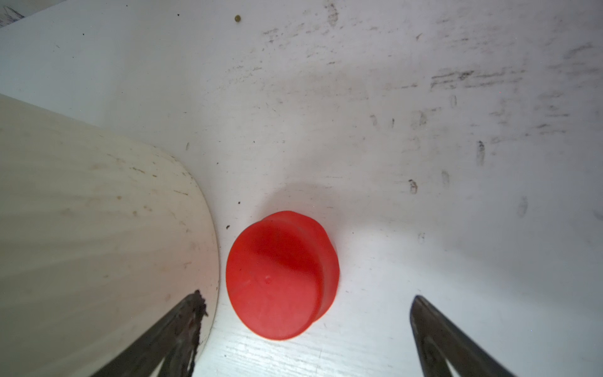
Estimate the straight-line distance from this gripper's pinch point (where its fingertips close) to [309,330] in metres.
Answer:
0.06

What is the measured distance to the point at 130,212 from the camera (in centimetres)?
11.4

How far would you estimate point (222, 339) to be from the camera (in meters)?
0.17

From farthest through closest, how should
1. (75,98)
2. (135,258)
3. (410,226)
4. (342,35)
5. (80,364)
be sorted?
(75,98) → (342,35) → (410,226) → (135,258) → (80,364)

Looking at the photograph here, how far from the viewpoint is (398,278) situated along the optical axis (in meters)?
0.13

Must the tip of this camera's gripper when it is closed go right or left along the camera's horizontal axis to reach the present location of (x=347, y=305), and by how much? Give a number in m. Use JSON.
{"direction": "right", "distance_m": 0.028}

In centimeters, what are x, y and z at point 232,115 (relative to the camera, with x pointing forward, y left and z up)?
(17.7, 5.9, 5.6)

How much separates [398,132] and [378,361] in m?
0.13

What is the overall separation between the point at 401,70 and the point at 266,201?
0.408 feet

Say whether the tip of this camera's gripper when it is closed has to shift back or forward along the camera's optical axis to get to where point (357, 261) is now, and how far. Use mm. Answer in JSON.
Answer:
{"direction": "forward", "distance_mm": 42}

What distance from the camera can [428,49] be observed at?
0.438 ft

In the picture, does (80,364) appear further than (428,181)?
No

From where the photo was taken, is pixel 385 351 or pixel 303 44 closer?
pixel 385 351

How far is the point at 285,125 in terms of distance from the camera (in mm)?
161

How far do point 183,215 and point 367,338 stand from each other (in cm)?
14.3

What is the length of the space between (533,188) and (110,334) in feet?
0.71

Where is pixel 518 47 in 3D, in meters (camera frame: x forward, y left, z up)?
(0.119, -0.121, 0.073)

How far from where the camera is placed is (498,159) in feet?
0.39

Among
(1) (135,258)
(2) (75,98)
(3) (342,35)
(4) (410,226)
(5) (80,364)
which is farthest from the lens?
(2) (75,98)

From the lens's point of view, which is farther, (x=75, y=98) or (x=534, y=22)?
(x=75, y=98)

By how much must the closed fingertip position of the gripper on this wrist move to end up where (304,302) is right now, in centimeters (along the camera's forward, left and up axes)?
(2.0, 0.0, -0.8)

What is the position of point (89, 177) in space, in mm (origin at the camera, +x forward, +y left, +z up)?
(104, 106, 4)

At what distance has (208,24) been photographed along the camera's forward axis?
0.636 ft

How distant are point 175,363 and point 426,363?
9.7cm

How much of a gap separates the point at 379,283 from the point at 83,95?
36.2 centimetres

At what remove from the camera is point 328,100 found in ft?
0.50

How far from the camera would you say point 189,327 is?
0.09m
